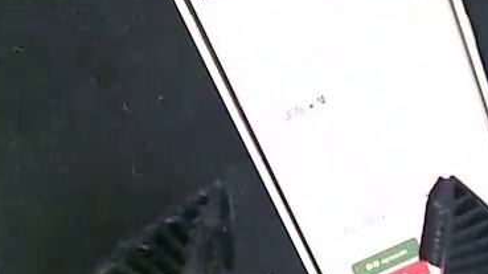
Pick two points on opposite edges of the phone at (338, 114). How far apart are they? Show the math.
True span ≈ 7.8 cm
Edges: (251, 156), (477, 49)
Span in the image = √((477 - 251)² + (156 - 49)²) = 250 px
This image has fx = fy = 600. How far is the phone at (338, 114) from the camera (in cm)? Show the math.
Distance = focal length · true span / span in the image = 600 · 7.8 / 250 = 18.7 cm
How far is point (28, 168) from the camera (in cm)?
18.4
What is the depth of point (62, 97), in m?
0.178
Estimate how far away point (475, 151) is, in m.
0.197
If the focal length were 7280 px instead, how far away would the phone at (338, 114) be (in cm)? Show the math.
Distance = focal length · true span / span in the image = 7280 · 7.8 / 250 = 227.1 cm
